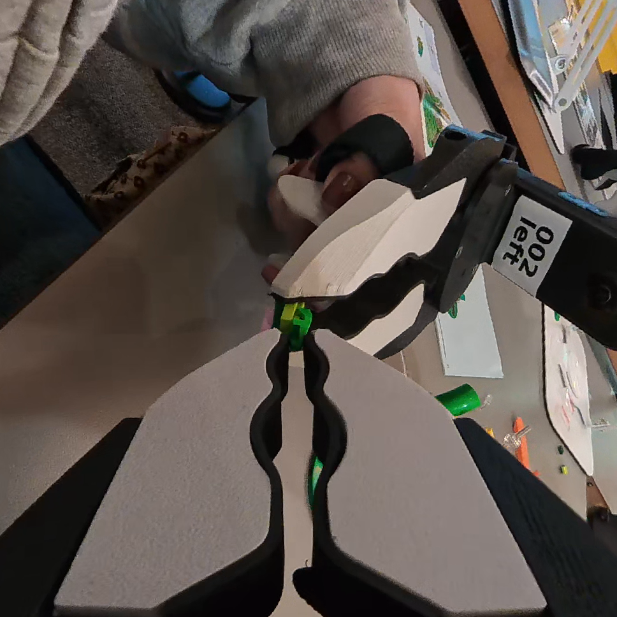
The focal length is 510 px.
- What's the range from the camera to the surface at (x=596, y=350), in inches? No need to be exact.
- 34 inches
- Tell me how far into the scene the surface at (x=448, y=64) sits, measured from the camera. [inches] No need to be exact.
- 24 inches
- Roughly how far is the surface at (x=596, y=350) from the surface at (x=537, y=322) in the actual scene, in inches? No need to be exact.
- 12 inches
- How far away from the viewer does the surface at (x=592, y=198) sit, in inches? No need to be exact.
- 35 inches
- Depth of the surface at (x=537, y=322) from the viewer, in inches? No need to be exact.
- 25 inches
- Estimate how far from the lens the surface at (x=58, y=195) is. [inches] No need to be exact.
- 14 inches
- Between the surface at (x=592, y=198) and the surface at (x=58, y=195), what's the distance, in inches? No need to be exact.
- 33 inches
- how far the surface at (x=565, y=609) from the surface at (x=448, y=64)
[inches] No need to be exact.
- 25 inches
